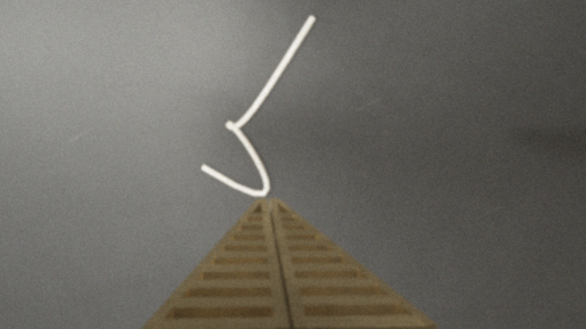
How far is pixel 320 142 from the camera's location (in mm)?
306

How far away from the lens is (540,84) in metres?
0.311

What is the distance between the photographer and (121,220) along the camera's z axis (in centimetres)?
31.3

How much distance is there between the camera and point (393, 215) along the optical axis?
354 mm

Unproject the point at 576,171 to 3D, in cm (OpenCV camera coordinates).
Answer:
(28.0, 0.6, 35.9)

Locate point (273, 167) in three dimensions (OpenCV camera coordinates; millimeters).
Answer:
(-21, 2, 311)

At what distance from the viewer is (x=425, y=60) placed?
28.6 cm

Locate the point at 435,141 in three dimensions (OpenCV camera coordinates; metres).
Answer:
(0.132, -0.023, 0.322)

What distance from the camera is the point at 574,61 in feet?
1.004

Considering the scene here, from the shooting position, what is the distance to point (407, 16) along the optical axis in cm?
26.8

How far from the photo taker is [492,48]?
290mm

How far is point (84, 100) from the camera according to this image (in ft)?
0.846
